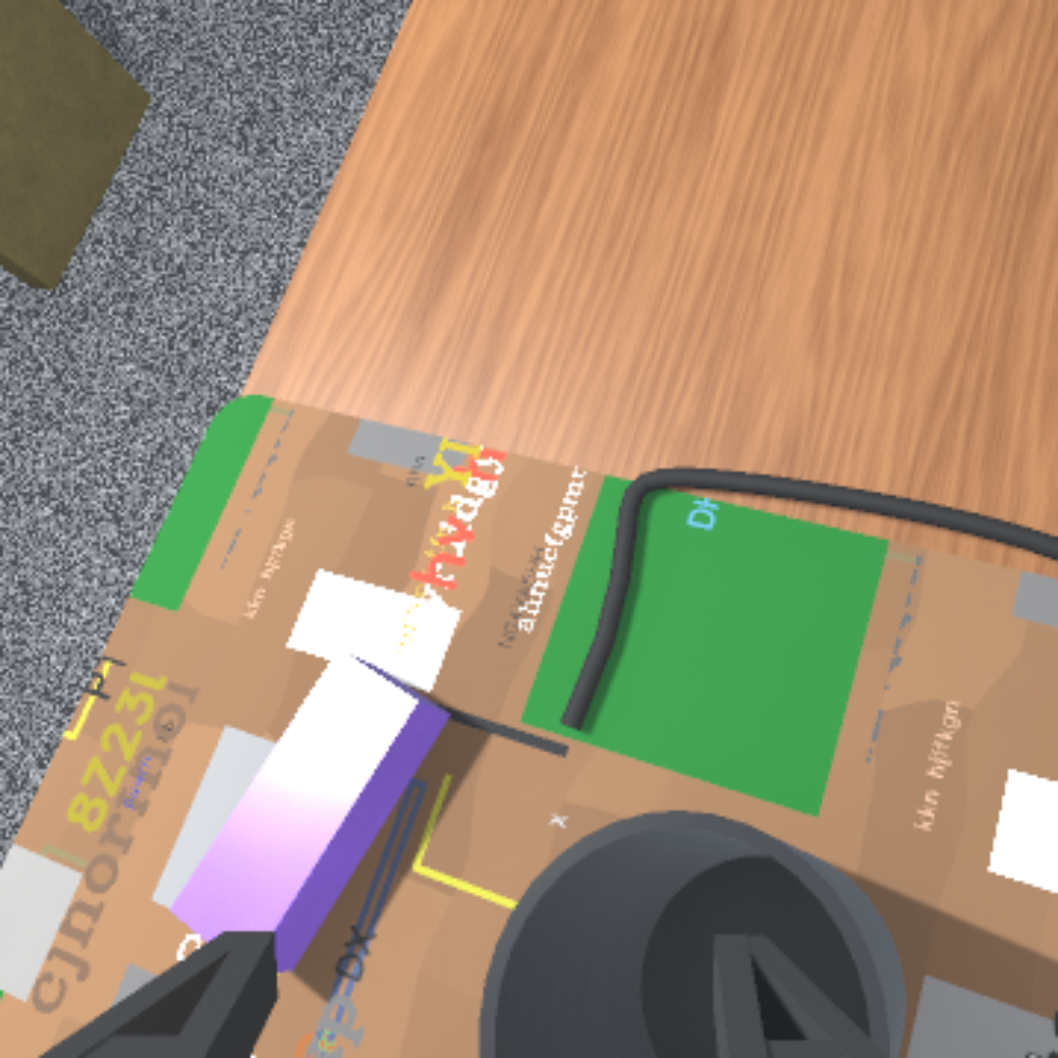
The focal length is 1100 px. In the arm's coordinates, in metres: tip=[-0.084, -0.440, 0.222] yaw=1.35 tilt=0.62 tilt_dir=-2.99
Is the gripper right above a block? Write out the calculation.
Block: pixel (313, 808)
Where the gripper would land if lowered vertically: (806, 928)
Offset right in the picture ≈ -0.134 m
Offset up in the picture ≈ 0.029 m
Picture right, in the arm's axes = (cos(yaw), sin(yaw)) = (cos(1.35), sin(1.35)) = (0.219, 0.976)
Picture up, in the arm's axes = (-sin(yaw), cos(yaw)) = (-0.976, 0.219)
Move = offset right × picture right + offset up × picture up = -0.134 × (0.219, 0.976) + 0.029 × (-0.976, 0.219) = (-0.058, -0.124) m
New position = tip + move = (-0.084, -0.440) + (-0.058, -0.124) = (-0.142, -0.564) m
Length of the move = √((-0.058)² + (-0.124)²) = 0.137 m
Lined up (within 0.02 m)? 0.137 ≥ 0.02, so no
